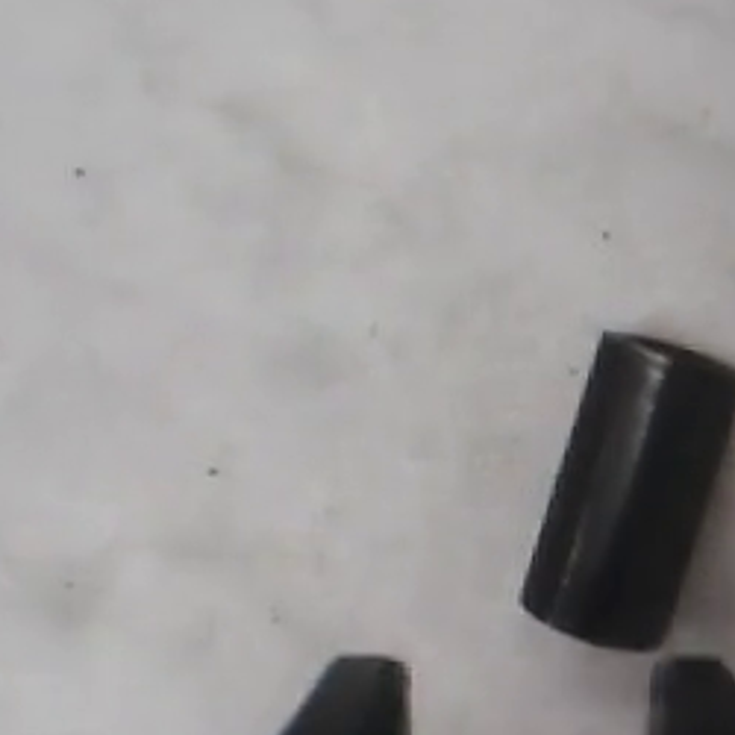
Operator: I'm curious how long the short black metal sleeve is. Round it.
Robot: 0.04 m
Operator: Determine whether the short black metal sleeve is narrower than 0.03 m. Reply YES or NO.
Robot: YES
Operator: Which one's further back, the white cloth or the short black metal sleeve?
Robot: the white cloth
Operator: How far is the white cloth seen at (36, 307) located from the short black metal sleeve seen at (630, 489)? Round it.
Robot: 0.08 m
